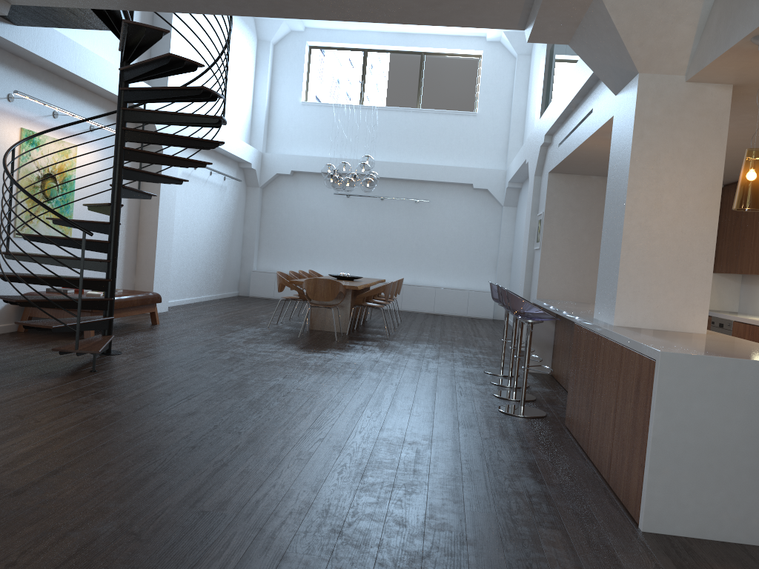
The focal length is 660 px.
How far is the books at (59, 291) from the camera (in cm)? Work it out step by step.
Opposite edges: (45, 288), (77, 291)
Real span ≈ 37.1 cm
Apparent span = √((77 − 45)² + (291 − 288)²) = 32 px
Distance from the camera = focal length × real span ÷ apparent span = 660 × 37.1 ÷ 32 = 765.2 cm
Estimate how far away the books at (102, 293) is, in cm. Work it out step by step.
Opposite edges: (88, 293), (121, 291)
Real span ≈ 40.1 cm
Apparent span = √((121 − 88)² + (293 − 291)²) = 33 px
Distance from the camera = focal length × real span ÷ apparent span = 660 × 40.1 ÷ 33 = 802.0 cm
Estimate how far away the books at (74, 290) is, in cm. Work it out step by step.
Opposite edges: (61, 289), (90, 290)
Real span ≈ 36.2 cm
Apparent span = √((90 − 61)² + (290 − 289)²) = 29 px
Distance from the camera = focal length × real span ÷ apparent span = 660 × 36.2 ÷ 29 = 823.9 cm
